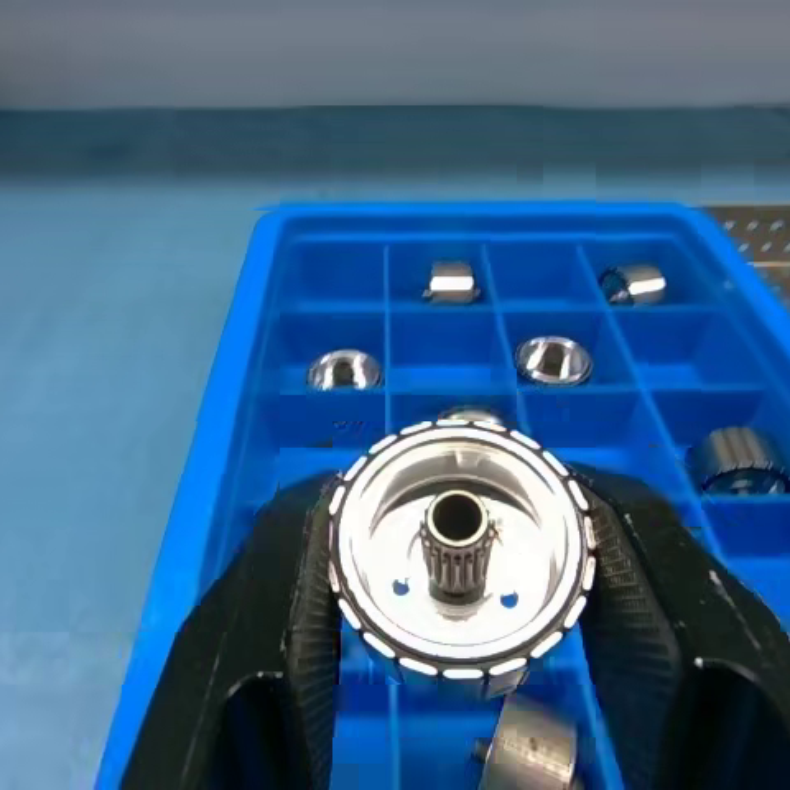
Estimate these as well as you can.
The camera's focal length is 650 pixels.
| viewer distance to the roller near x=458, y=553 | 8 cm |
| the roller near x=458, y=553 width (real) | 3 cm |
